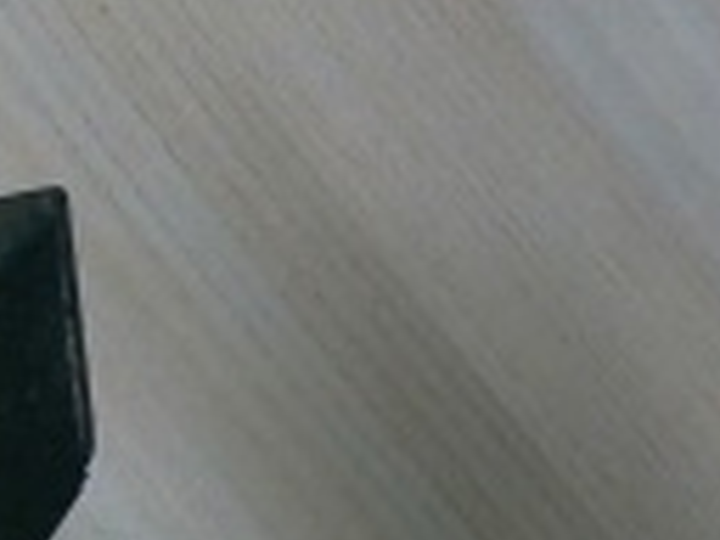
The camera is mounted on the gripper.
Operator: How far away from the viewer does point 672,306 sit (centimetres)? Roughly is fine. Number only.
Robot: 15
Operator: What depth does the camera see point 98,424 at (centimetres)? Roughly is fine. Number only.
Robot: 15
Operator: What is the distance between the camera and point 447,244 (centimetres)? Roughly is fine. Number only.
Robot: 15
Operator: please estimate depth for point 694,419
Use centimetres. Roughly is fine. Number only.
Robot: 15
